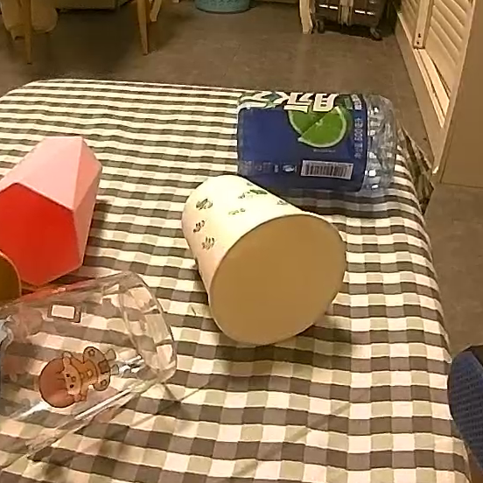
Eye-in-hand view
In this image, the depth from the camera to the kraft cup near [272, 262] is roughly 24.6 cm.
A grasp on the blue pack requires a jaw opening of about 8.7 cm.
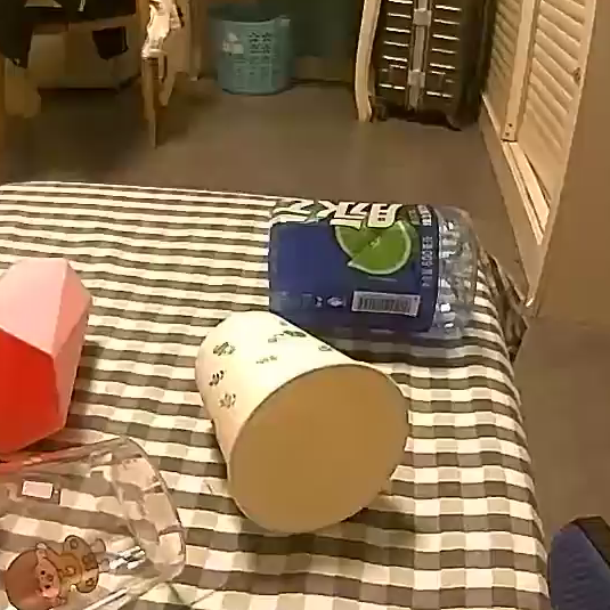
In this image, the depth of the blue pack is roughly 35.4 cm.
